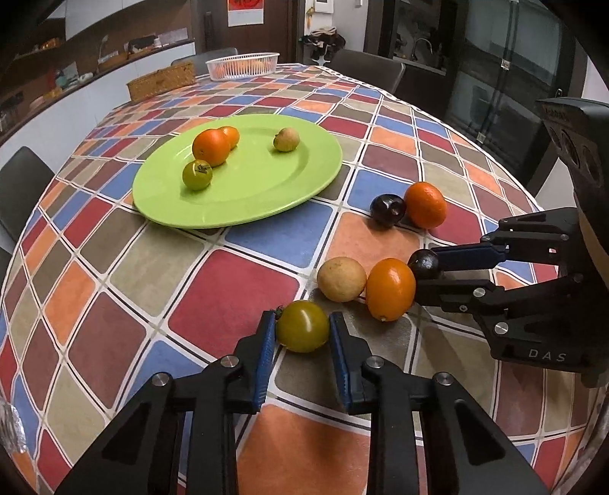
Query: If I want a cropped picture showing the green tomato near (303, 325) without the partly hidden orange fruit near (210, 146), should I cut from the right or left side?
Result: Left
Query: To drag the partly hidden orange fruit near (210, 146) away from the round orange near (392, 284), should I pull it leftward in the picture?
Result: Yes
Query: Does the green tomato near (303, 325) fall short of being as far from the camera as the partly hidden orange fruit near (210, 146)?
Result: Yes
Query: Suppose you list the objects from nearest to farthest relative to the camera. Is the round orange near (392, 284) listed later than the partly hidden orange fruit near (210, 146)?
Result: No
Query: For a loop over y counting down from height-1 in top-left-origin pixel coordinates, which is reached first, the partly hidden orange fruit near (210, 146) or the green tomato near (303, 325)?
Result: The green tomato
